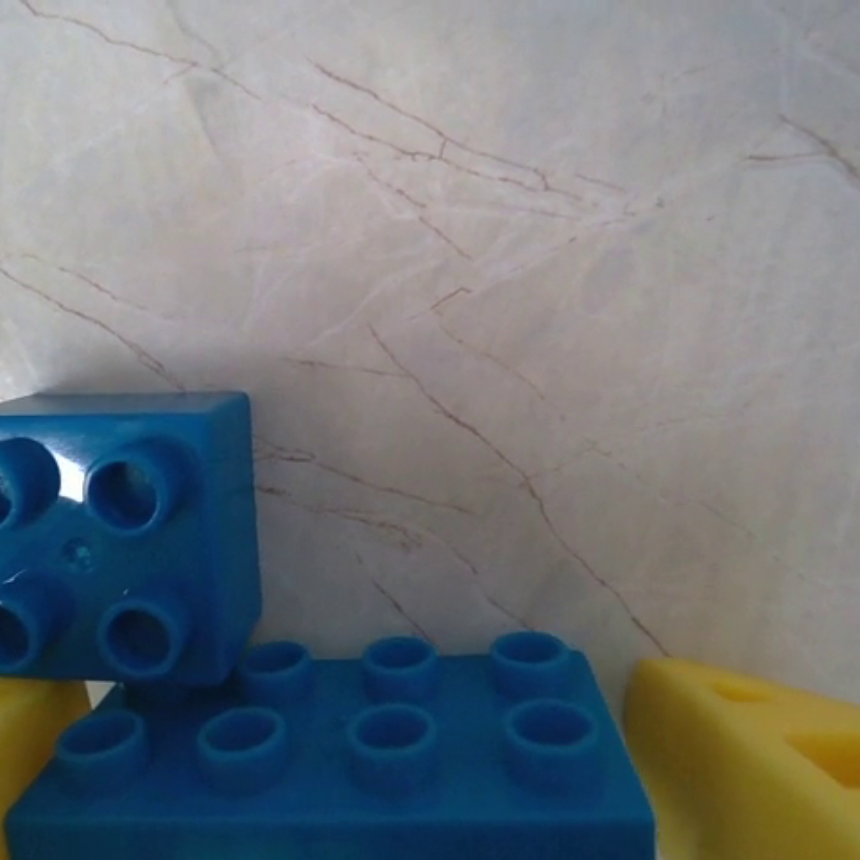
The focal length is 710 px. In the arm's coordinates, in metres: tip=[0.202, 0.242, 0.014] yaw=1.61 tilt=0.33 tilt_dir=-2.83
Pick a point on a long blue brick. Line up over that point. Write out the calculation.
Long blue brick: pixel (353, 755)
Where the gripper would land: (355, 697)
Error right in the image ≈ 0.001 m
Error up in the image ≈ 0.006 m, ignoring height (the point only appears below the landing spot because of the viewpoint)
Image right, in the arm's axes = (cos(yaw), sin(yaw)) = (cos(1.61), sin(1.61)) = (-0.039, 0.999)
Image up, in the arm's axes = (-sin(yaw), cos(yaw)) = (-0.999, -0.039)
Move = error right · image right + error up · image up = 0.001 · (-0.039, 0.999) + 0.006 · (-0.999, -0.039) = (-0.006, 0.001) m
New position = tip + move = (0.202, 0.242) + (-0.006, 0.001) = (0.196, 0.243) m
Length of the move = √((-0.006)² + 0.001²) = 0.006 m
Already lined up (within 0.02 m)? 0.006 < 0.02, so yes
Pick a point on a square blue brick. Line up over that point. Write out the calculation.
Square blue brick: pixel (103, 536)
Where the gripper would land: (355, 697)
Error right in the image ≈ -0.027 m
Error up in the image ≈ 0.025 m
Image right, in the arm's axes = (cos(yaw), sin(yaw)) = (cos(1.61), sin(1.61)) = (-0.039, 0.999)
Image up, in the arm's axes = (-sin(yaw), cos(yaw)) = (-0.999, -0.039)
Move = error right · image right + error up · image up = -0.027 · (-0.039, 0.999) + 0.025 · (-0.999, -0.039) = (-0.024, -0.028) m
New position = tip + move = (0.202, 0.242) + (-0.024, -0.028) = (0.178, 0.214) m
Length of the move = √((-0.024)² + (-0.028)²) = 0.037 m
Already lined up (within 0.02 m)? 0.037 ≥ 0.02, so no
